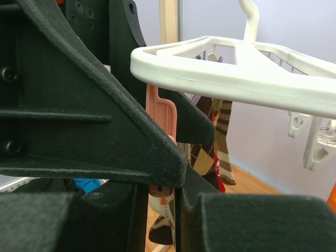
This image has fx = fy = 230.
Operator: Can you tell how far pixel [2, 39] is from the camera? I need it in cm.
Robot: 8.5
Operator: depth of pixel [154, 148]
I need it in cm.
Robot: 8.5
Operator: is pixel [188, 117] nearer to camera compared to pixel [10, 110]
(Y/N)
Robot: N
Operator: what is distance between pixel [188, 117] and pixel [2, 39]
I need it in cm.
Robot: 10.2
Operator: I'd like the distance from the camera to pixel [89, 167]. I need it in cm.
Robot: 9.0
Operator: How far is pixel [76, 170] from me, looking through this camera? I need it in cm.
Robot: 8.8
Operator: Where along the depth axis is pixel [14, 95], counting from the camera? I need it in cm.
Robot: 9.2
